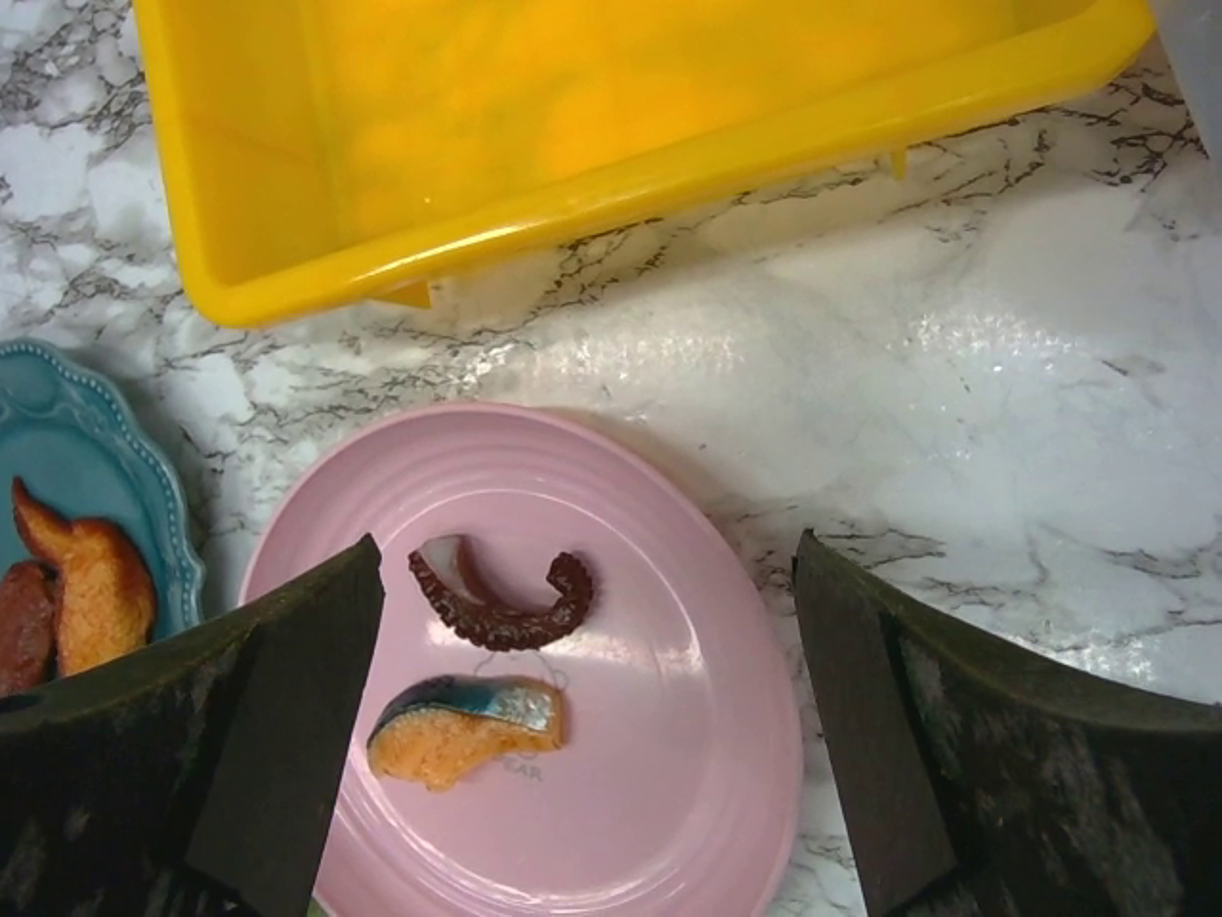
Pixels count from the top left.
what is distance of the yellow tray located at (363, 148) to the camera ~10.4 inches
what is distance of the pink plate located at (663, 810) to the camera ~9.6 inches
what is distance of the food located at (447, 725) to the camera ~10.0 inches
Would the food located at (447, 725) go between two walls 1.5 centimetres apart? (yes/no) No
